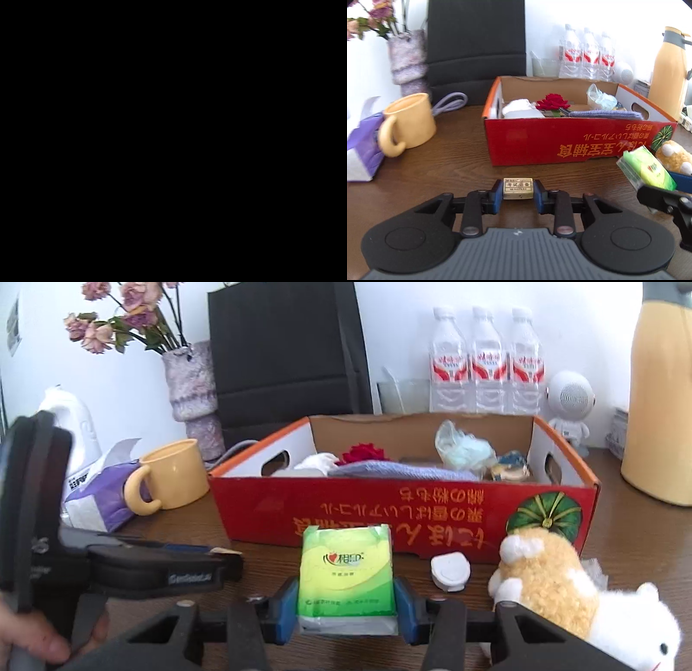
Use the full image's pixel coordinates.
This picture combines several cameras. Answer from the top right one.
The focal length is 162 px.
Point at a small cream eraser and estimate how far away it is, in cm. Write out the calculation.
Location: (518, 188)
Edges: (518, 177), (518, 199)
Apparent size = 199 − 177 = 22 px
Actual size ≈ 2.0 cm
Distance from the camera = focal length × actual size ÷ apparent size = 162 × 2.0 ÷ 22 = 14.7 cm
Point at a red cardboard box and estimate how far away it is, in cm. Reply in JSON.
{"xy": [541, 141], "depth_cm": 19.0}
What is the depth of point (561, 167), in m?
0.212
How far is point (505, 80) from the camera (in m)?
0.360
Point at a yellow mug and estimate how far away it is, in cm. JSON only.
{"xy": [411, 123], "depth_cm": 23.3}
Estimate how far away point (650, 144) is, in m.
0.204
